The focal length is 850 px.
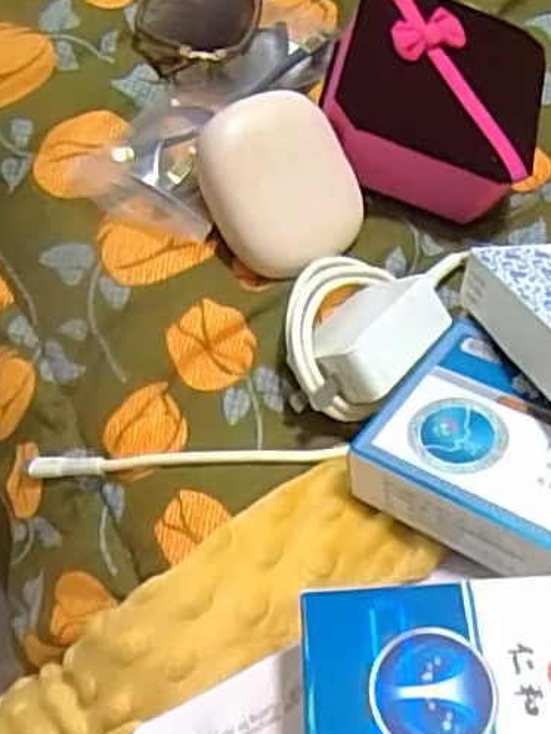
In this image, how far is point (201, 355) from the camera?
0.347 m

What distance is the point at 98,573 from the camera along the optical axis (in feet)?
1.107

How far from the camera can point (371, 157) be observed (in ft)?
1.218

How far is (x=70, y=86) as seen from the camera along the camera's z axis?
0.396 m

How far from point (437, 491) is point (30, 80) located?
271 mm

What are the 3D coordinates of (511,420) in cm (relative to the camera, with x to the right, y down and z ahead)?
(8.3, 1.8, 30.1)

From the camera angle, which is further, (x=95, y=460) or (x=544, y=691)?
(x=95, y=460)

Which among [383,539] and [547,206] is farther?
[547,206]

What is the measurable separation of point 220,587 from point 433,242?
0.619 ft

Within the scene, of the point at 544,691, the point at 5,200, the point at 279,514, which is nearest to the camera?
the point at 544,691

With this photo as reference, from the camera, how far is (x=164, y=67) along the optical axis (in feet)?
1.306

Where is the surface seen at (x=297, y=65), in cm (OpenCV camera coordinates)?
(1.1, -15.1, 41.1)

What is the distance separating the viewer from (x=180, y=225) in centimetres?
36.0

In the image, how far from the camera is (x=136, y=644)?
303 mm

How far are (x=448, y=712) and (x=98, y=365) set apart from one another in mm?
189

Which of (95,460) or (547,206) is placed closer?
(95,460)

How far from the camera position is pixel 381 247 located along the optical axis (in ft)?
1.261

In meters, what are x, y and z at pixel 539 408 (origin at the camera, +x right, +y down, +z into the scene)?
(0.093, 0.014, 0.302)

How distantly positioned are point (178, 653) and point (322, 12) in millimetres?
320

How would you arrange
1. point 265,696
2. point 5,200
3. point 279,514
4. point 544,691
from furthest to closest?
point 5,200 → point 279,514 → point 265,696 → point 544,691

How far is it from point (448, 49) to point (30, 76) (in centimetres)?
19.9

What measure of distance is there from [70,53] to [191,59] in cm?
6.0

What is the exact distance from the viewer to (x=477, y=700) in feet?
0.797
